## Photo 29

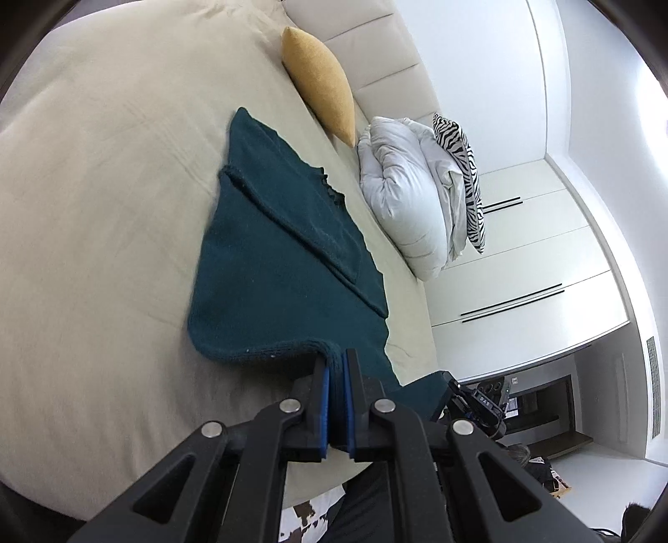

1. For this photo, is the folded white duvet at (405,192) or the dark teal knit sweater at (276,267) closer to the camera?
The dark teal knit sweater.
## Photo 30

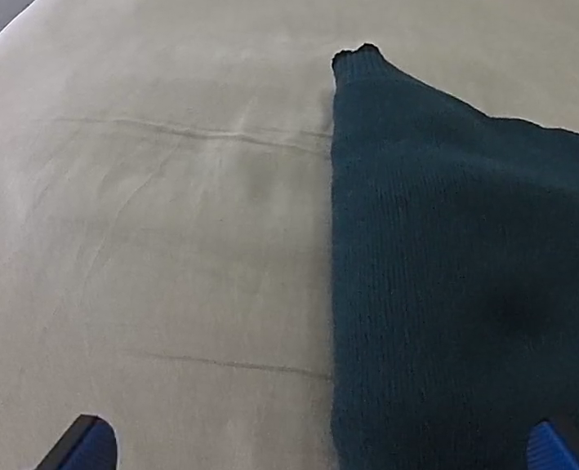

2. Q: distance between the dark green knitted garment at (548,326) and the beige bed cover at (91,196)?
22.4 centimetres.
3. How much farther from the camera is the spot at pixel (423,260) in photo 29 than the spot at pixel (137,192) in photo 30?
75.1 centimetres.
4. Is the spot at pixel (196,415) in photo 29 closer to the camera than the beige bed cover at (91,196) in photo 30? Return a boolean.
True
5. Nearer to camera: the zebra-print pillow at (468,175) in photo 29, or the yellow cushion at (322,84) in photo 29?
The yellow cushion.
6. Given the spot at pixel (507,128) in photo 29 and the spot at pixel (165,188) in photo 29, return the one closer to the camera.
The spot at pixel (165,188) in photo 29.
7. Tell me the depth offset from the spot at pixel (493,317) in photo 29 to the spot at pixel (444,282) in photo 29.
32.3 centimetres.
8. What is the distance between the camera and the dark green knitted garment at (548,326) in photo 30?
15.0 centimetres.
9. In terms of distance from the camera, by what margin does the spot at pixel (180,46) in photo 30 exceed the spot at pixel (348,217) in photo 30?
17.0 centimetres.
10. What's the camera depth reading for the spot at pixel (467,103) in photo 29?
153.0 centimetres.
